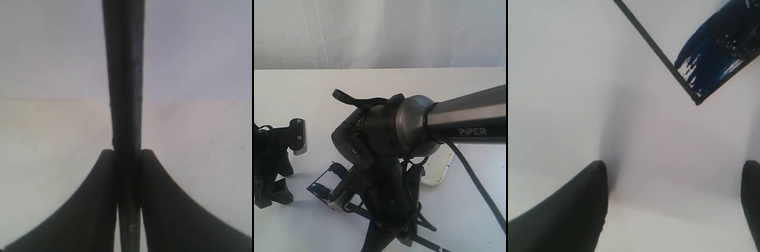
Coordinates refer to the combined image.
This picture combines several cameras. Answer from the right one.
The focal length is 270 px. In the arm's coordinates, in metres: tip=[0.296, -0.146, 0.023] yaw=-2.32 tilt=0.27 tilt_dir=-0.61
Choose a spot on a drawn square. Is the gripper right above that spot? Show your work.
Drawn square: pixel (731, 44)
Spot straight below the gripper: (674, 172)
Gap right in the image ≈ 0.024 m
Gap up in the image ≈ 0.059 m
Image right, in the arm's axes = (cos(yaw), sin(yaw)) = (cos(-2.32), sin(-2.32)) = (-0.681, -0.732)
Image up, in the arm's axes = (-sin(yaw), cos(yaw)) = (0.732, -0.681)
Move = gap right × image right + gap up × image up = 0.024 × (-0.681, -0.732) + 0.059 × (0.732, -0.681) = (0.027, -0.058) m
New position = tip + move = (0.296, -0.146) + (0.027, -0.058) = (0.323, -0.204) m
Length of the move = √(0.027² + (-0.058)²) = 0.064 m
Lined up (within 0.02 m)? 0.064 ≥ 0.02, so no
